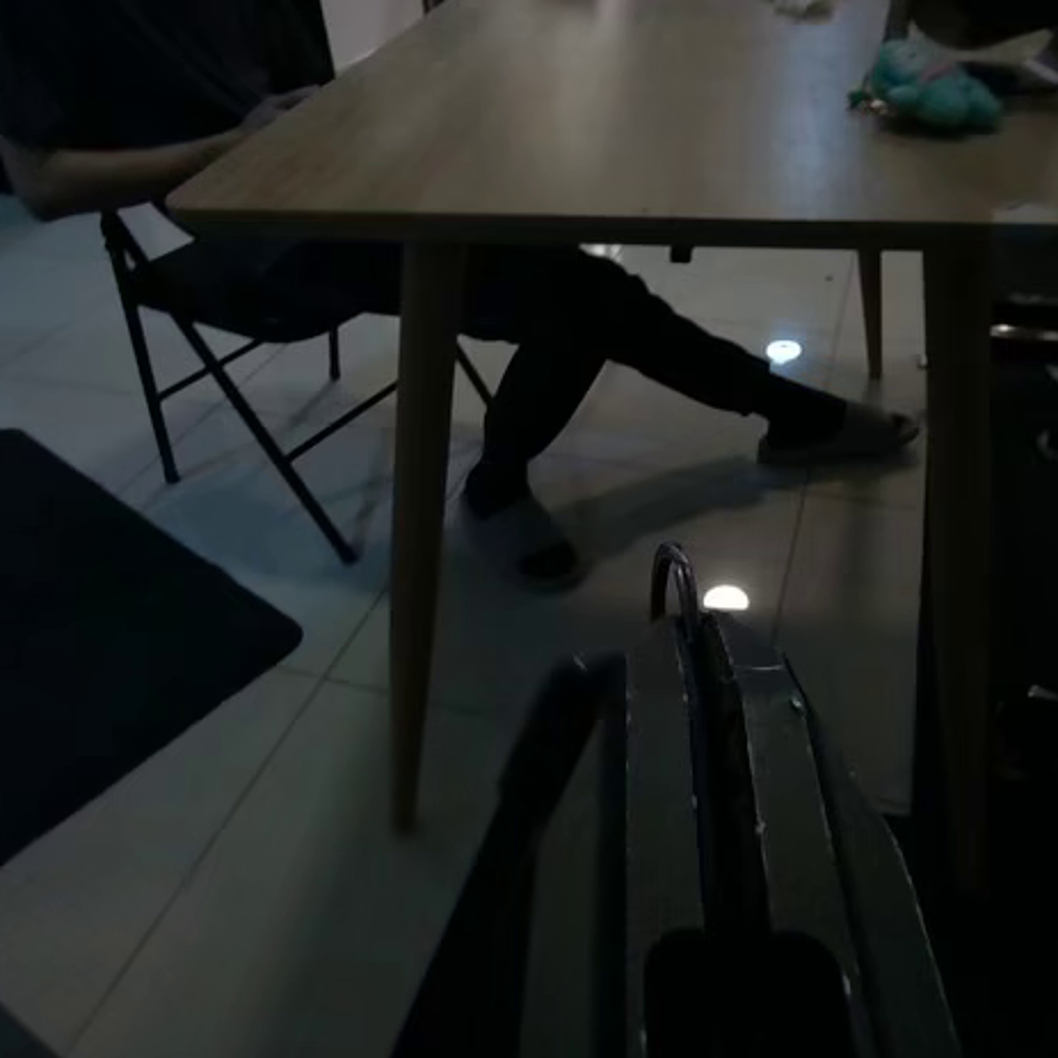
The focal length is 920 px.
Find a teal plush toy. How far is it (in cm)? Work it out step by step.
Location: (915, 81)
Edges: (871, 69), (1002, 109)
Size in pixels = sqrt((1002 - 871)^2 + (109 - 69)^2) = 137 px
True size: about 10.1 cm
Distance from the camera = focal length * true size / size in pixels = 920 * 10.1 / 137 = 67.8 cm
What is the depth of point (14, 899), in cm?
98.1
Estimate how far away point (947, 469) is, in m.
0.734
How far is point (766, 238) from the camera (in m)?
0.565
